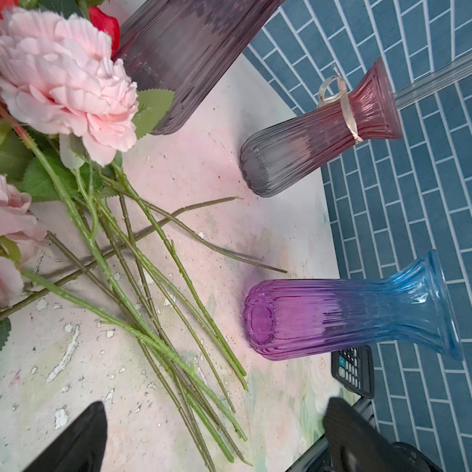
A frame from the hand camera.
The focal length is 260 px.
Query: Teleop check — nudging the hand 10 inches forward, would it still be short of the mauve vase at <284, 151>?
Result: Yes.
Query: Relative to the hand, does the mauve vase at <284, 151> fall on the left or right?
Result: Aligning the TCP with the mauve vase at <284, 151> requires a shift to the right.
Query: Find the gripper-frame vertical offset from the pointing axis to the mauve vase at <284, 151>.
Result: The up/down offset of the mauve vase at <284, 151> from the tool axis, in gripper coordinates, is 1.7 inches up.
